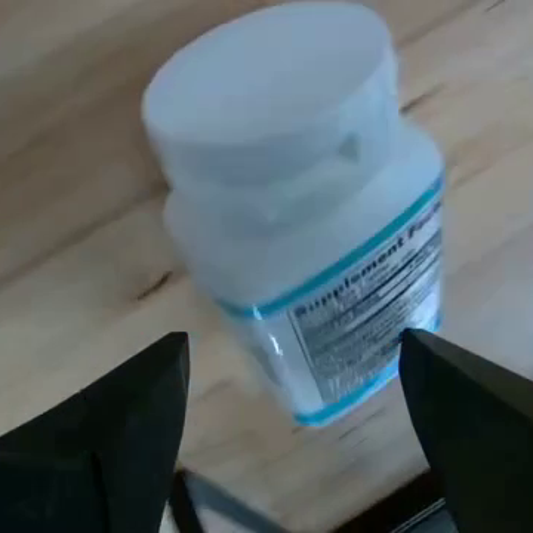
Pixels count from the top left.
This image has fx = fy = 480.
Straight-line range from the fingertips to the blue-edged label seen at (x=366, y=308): 1 inch.
